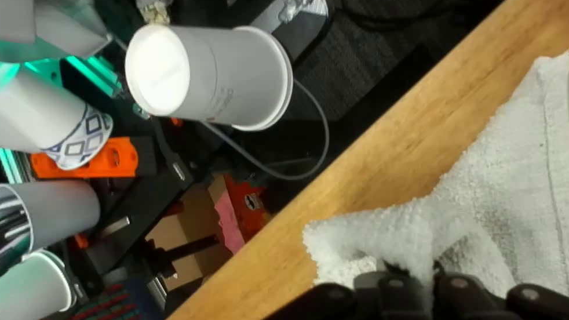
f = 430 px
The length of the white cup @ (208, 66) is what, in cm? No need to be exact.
14 centimeters

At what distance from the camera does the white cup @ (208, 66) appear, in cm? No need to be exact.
30 centimeters

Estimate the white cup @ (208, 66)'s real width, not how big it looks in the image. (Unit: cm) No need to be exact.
7 centimeters

